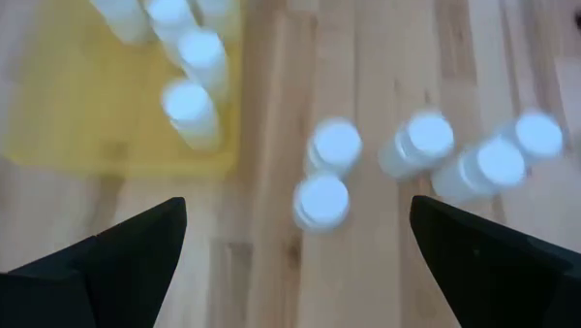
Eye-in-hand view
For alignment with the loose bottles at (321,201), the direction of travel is right.
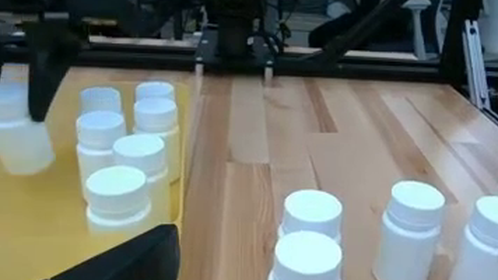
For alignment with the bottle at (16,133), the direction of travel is left.
